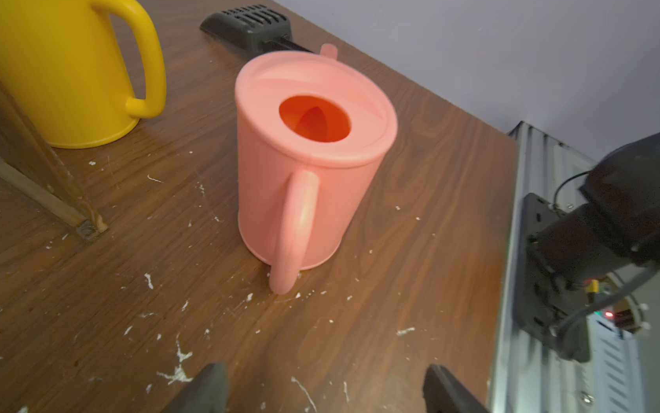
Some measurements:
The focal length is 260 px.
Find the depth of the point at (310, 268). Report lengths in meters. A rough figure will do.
0.23 m, roughly.
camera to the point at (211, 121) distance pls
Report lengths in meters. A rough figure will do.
0.30 m.
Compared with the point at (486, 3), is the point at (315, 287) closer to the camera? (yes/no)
yes
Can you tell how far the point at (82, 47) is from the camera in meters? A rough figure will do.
0.18 m from the camera.
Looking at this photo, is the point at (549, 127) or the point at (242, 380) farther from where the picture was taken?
The point at (549, 127) is further.
